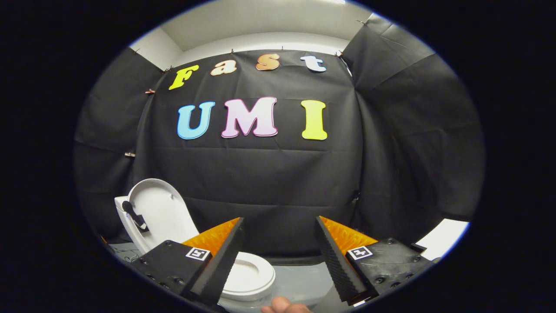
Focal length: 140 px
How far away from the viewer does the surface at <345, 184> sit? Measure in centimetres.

approximately 81.9 cm

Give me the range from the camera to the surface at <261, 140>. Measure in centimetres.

approximately 84.7 cm

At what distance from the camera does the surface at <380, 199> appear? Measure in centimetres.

approximately 68.0 cm

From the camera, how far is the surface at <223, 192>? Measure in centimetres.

approximately 80.2 cm

